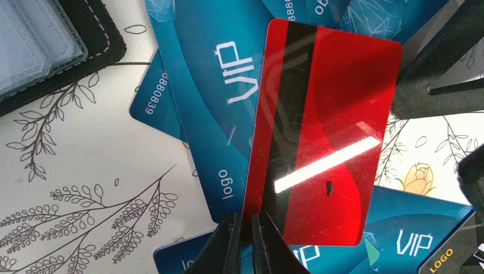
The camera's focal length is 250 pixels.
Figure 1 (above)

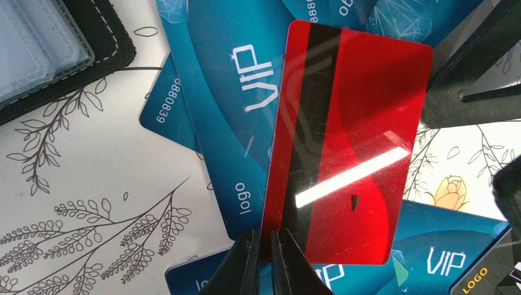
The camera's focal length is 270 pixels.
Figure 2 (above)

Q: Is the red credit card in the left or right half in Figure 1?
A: right
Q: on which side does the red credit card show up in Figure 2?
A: right
